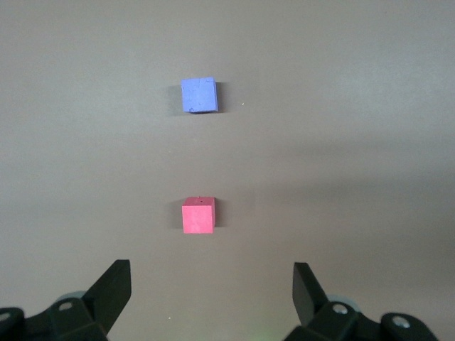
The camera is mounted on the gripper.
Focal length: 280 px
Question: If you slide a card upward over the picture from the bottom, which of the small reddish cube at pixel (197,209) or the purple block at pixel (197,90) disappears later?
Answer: the purple block

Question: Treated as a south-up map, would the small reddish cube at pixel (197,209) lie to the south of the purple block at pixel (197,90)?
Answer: no

